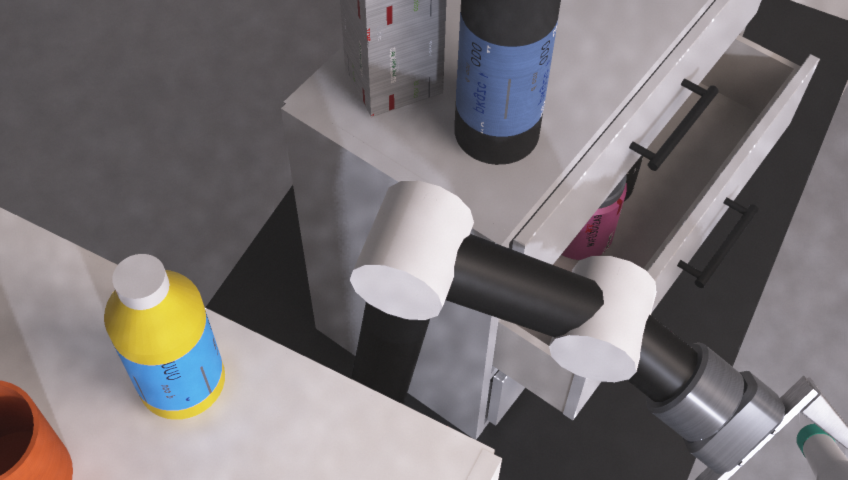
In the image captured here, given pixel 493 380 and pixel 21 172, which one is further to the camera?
pixel 21 172

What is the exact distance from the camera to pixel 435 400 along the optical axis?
1.257 m

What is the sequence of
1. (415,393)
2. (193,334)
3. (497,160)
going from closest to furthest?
1. (193,334)
2. (497,160)
3. (415,393)

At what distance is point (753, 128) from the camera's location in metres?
1.200

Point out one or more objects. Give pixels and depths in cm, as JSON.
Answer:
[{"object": "bottle", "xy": [164, 338], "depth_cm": 64.7}]

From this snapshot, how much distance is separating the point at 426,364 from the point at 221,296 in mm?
312

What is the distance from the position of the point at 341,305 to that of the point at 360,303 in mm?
47

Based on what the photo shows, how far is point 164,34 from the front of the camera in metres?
2.770

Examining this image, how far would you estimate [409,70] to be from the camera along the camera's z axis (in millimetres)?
950

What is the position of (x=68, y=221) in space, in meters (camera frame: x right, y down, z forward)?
(-0.800, -0.042, 2.465)

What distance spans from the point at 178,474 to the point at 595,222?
22.78 inches

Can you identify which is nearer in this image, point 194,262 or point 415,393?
point 415,393

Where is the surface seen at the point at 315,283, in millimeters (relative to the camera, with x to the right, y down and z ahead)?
(-122, 49, 1236)

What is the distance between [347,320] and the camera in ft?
4.115

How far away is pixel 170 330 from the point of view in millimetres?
647

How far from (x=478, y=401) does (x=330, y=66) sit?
399 millimetres

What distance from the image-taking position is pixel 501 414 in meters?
1.249

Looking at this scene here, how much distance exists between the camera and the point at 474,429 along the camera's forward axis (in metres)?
1.243
